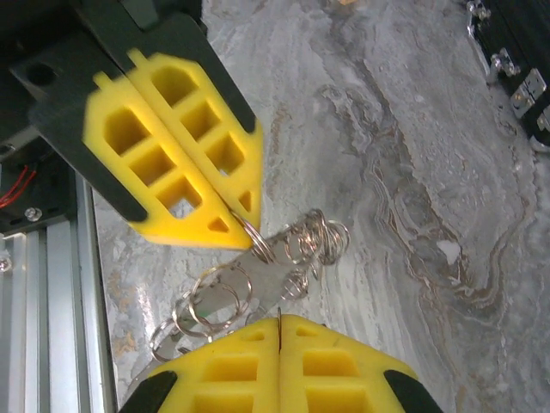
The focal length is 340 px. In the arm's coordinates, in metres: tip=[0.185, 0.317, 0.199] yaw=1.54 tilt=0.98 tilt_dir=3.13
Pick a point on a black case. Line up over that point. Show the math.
Black case: at (510, 29)
Spot straight below the gripper: (288, 380)
Error right in the image ≈ 0.239 m
Error up in the image ≈ 0.313 m
Image right, in the arm's axes = (cos(yaw), sin(yaw)) = (cos(1.54), sin(1.54)) = (0.031, 1.000)
Image up, in the arm's axes = (-sin(yaw), cos(yaw)) = (-1.000, 0.031)
Move = error right * image right + error up * image up = 0.239 * (0.031, 1.000) + 0.313 * (-1.000, 0.031) = (-0.306, 0.249) m
New position = tip + move = (0.185, 0.317) + (-0.306, 0.249) = (-0.121, 0.566) m
Distance to move = sqrt((-0.306)^2 + 0.249^2) = 0.395 m
Lined up before moving (within 0.02 m)? 0.395 >= 0.02, so no
